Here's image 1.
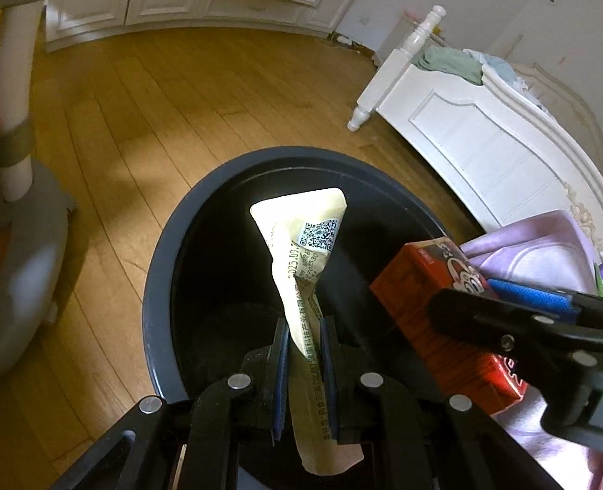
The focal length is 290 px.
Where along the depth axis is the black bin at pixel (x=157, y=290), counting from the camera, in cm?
12.4 cm.
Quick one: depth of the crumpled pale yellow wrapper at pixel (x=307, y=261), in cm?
12.1 cm.
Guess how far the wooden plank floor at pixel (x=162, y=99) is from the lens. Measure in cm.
83.5 cm.
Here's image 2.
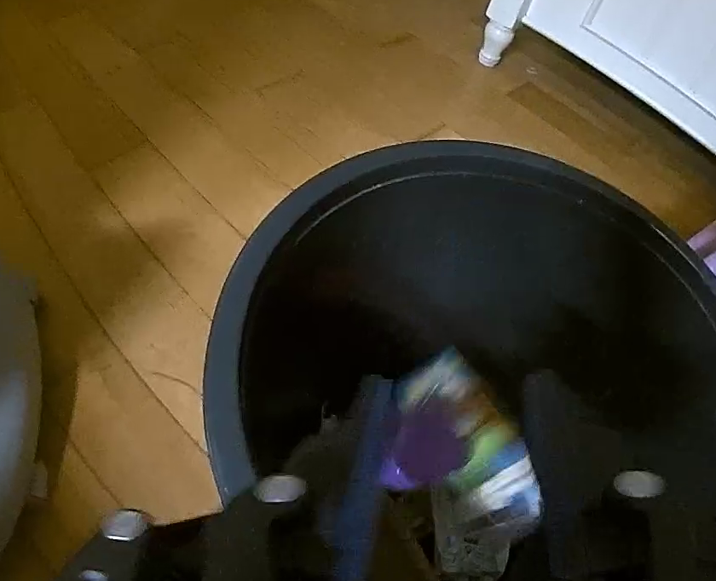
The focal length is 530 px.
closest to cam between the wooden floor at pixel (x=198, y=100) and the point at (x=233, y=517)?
The point at (x=233, y=517).
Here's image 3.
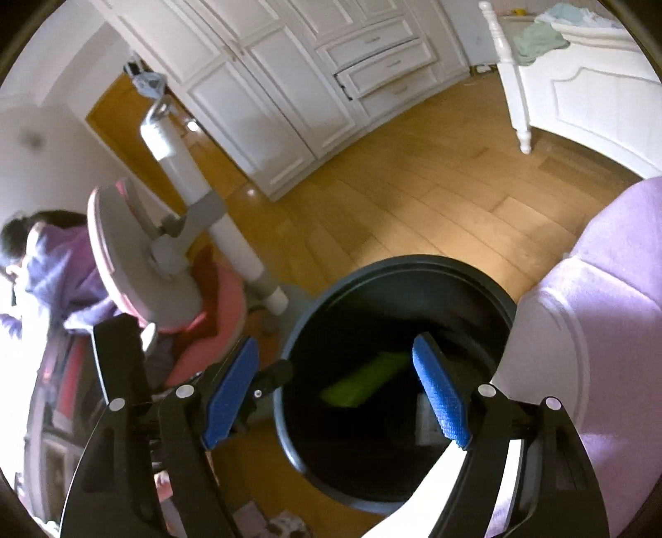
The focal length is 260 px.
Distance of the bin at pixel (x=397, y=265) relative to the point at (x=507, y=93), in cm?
101.2 cm.
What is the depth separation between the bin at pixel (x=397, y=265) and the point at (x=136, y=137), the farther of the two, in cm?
145.0 cm.
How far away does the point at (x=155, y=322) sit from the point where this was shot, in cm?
43.2 cm.
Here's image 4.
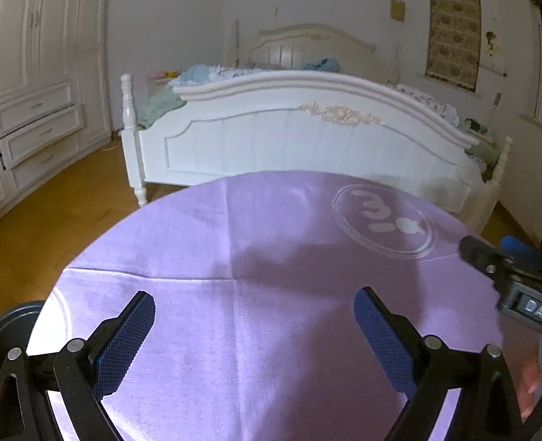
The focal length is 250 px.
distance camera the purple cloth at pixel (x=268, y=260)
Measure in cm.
23.5 cm.
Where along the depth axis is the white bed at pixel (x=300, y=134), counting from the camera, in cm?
97.6 cm.
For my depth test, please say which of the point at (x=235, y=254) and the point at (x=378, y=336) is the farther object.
The point at (x=235, y=254).
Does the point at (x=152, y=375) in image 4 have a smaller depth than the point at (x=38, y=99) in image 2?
Yes.
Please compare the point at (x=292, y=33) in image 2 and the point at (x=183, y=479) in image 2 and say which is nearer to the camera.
The point at (x=183, y=479) in image 2.
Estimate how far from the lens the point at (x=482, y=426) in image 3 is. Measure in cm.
5.6 cm.
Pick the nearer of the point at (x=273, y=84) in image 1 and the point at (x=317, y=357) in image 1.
The point at (x=317, y=357) in image 1.
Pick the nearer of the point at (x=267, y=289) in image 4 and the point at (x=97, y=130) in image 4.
The point at (x=267, y=289) in image 4.
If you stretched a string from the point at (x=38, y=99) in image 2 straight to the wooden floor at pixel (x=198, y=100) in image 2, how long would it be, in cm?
35.2 cm.
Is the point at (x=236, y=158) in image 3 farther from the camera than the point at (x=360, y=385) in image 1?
Yes.
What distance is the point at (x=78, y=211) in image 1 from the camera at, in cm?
52.5 cm.
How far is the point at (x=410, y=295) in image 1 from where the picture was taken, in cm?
11.4 cm.
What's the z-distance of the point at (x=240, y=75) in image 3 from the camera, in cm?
114.0 cm.
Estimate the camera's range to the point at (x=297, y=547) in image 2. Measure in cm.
7.7 cm.
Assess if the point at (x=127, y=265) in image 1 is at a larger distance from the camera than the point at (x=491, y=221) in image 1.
No.
